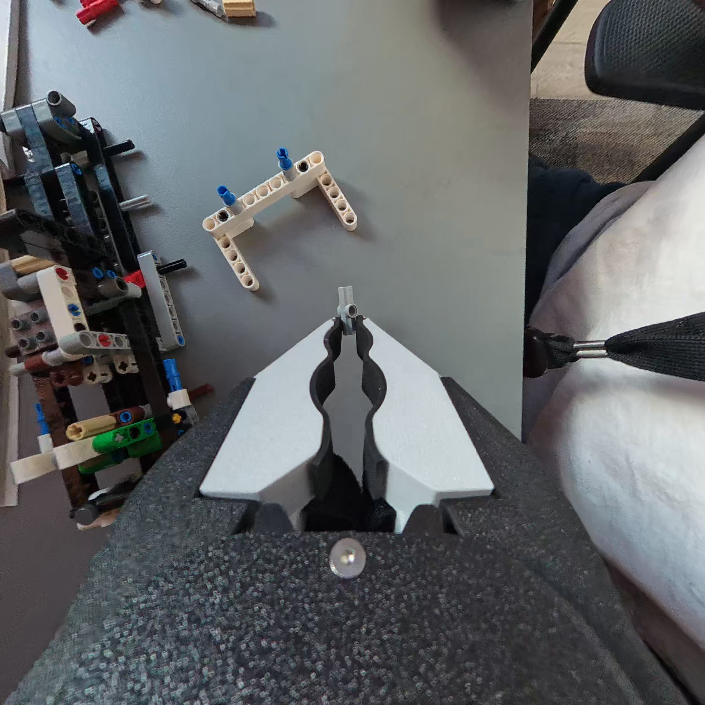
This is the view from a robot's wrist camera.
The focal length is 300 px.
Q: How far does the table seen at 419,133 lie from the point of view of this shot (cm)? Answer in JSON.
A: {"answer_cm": 16.6}
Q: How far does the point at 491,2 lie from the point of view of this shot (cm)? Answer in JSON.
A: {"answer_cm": 16.6}
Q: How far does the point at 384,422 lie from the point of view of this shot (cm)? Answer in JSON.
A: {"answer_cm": 8.1}
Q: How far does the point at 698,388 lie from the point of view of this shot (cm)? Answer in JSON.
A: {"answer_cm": 13.7}
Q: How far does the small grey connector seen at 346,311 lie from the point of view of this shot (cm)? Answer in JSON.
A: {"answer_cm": 13.9}
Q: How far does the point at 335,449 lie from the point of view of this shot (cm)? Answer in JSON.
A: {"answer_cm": 16.5}
